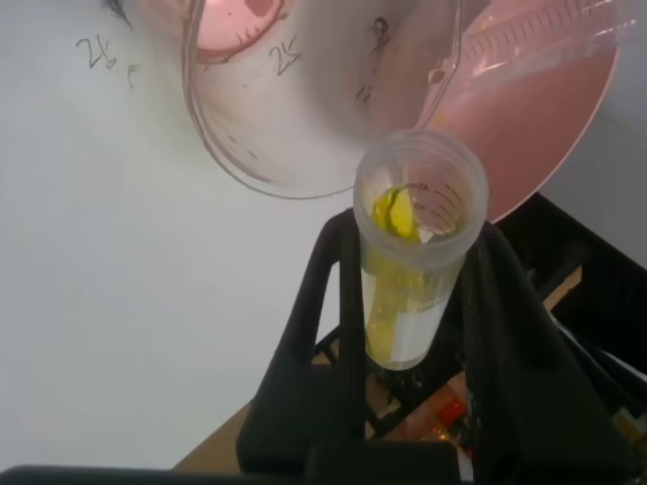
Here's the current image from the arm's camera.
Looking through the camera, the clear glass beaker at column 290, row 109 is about 23.2 cm away.
